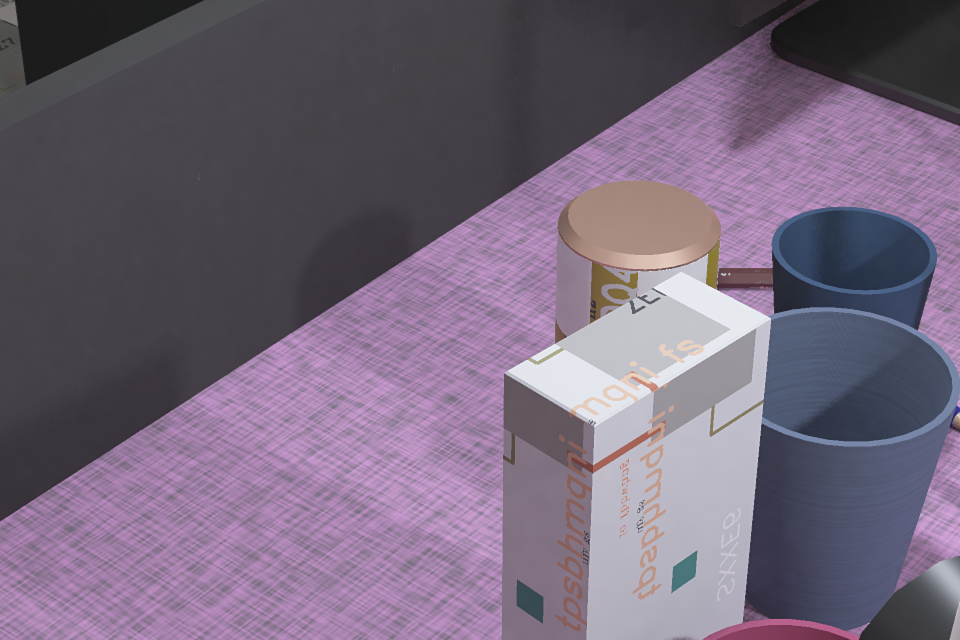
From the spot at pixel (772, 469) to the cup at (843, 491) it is 2.7 centimeters.
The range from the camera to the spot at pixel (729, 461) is 72.1 centimeters.
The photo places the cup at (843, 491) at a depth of 77.7 centimeters.
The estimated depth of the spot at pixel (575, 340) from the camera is 69.0 centimeters.
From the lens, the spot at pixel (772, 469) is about 78.3 centimeters away.
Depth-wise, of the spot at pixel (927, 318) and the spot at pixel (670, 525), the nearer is the spot at pixel (670, 525).
